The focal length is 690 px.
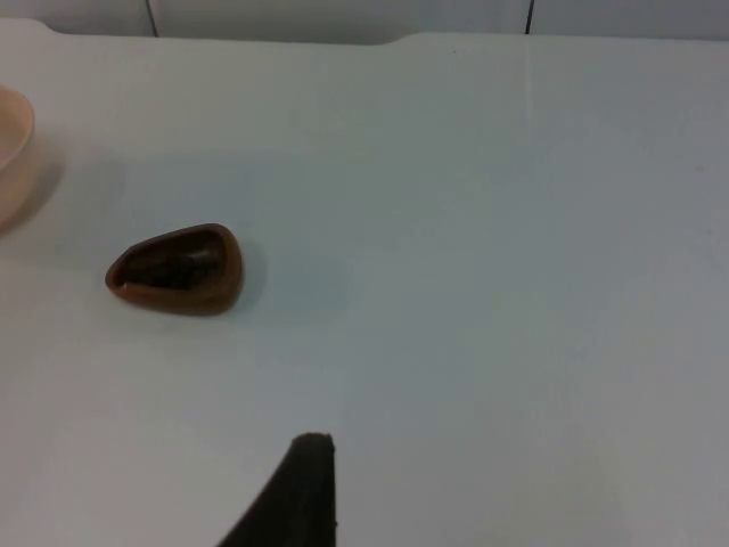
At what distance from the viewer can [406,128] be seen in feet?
2.046

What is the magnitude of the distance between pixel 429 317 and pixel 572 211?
15.8 cm

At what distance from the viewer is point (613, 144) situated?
1.974ft

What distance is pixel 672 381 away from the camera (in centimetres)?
44.6

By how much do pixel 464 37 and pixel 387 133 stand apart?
17.8 cm

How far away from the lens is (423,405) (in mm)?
439

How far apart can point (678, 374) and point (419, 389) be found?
166 mm

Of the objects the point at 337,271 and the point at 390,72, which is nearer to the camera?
the point at 337,271

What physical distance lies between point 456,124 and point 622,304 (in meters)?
0.232

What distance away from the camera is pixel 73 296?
1.656 feet

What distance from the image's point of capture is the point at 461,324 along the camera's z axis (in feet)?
1.576

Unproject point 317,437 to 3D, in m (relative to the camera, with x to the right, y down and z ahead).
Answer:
(-0.028, 0.088, 0.423)

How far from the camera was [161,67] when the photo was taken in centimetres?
69.3

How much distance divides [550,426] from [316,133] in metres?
0.336

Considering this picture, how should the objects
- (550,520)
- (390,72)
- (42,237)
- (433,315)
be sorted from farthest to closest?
(390,72) > (42,237) > (433,315) > (550,520)

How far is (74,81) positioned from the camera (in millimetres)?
680

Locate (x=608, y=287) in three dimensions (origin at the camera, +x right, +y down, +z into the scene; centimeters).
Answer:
(17.5, -0.4, 49.8)

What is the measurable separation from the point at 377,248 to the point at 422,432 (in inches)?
6.25

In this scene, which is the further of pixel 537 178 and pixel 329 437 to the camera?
pixel 537 178

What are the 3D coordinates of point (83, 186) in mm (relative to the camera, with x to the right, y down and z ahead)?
(-232, -89, 582)

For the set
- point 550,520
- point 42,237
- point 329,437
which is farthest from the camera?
point 42,237

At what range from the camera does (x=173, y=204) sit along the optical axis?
0.565 meters

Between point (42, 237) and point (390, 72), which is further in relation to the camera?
point (390, 72)
